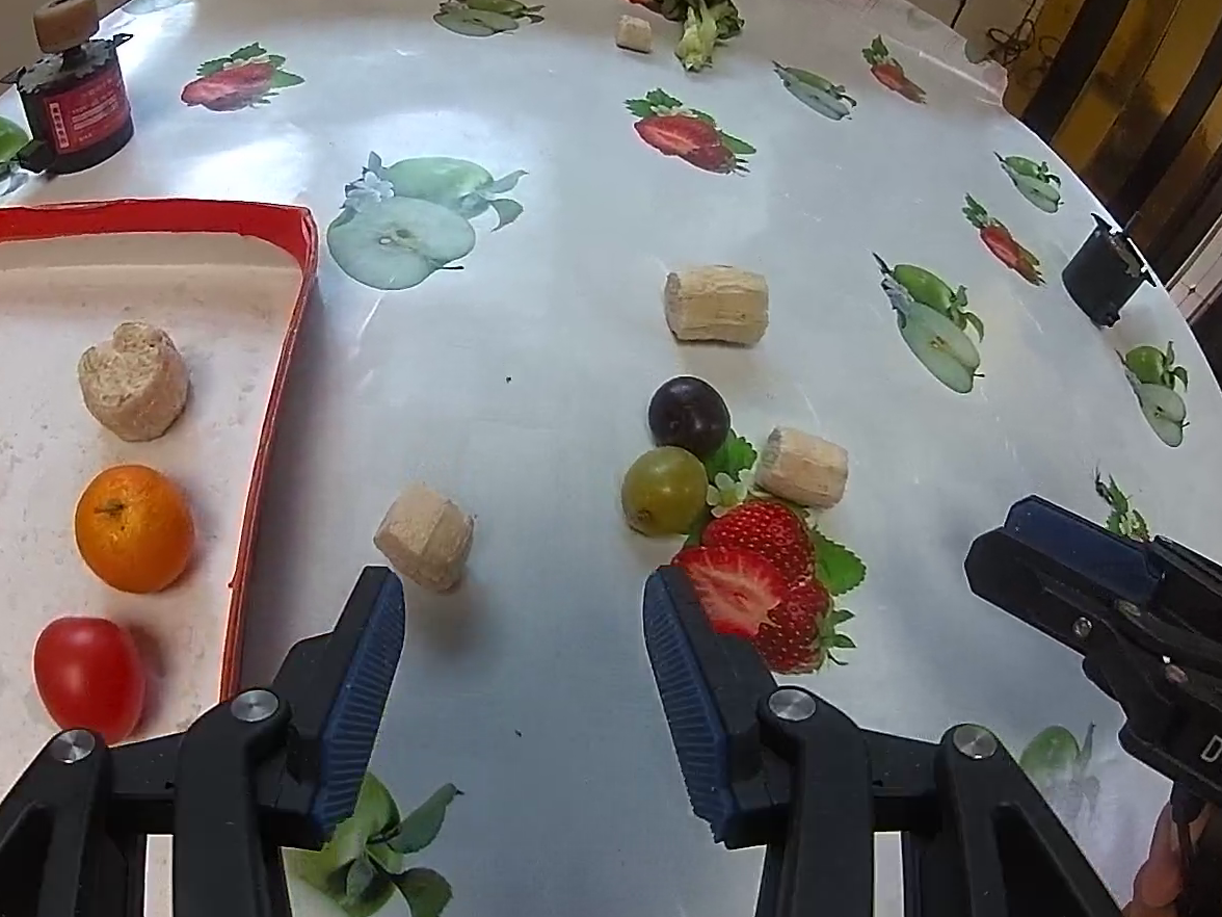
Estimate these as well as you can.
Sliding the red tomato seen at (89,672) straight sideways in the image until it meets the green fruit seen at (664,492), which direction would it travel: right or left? right
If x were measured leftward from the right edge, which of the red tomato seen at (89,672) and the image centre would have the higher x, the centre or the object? the object
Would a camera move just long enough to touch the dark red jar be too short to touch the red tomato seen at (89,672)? no
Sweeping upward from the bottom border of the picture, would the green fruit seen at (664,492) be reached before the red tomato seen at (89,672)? no
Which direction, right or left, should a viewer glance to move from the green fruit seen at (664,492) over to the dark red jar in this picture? left
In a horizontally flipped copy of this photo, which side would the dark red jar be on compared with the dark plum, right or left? right
